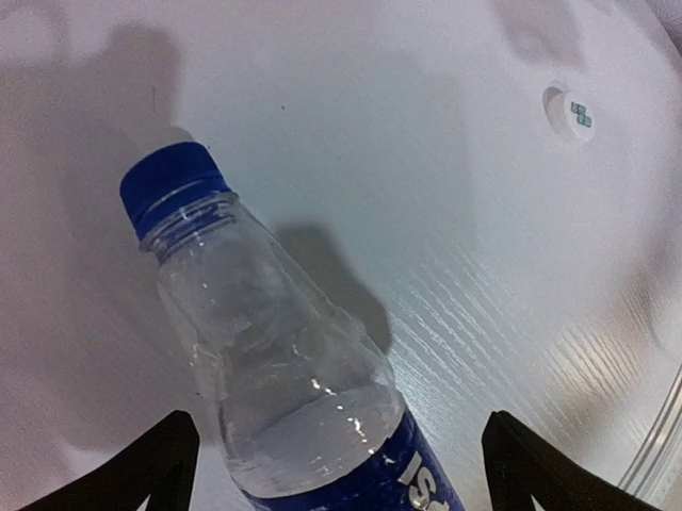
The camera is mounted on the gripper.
> Say someone nudges the blue cap at (181, 172) straight away from the middle of the picture. Would it slide right or left?
left
> To drag the blue cap at (181, 172) toward the middle of the image, which side of it do you hold, left or right?
right
